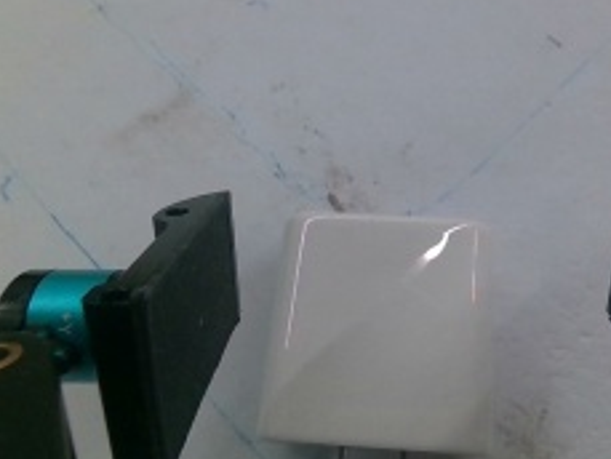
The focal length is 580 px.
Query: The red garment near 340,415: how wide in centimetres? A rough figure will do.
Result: This photo doesn't show any red garment.
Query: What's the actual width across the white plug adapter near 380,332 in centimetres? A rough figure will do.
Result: Around 4 cm.
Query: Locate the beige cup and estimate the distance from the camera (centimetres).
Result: I don't see the beige cup anywhere in the frame.
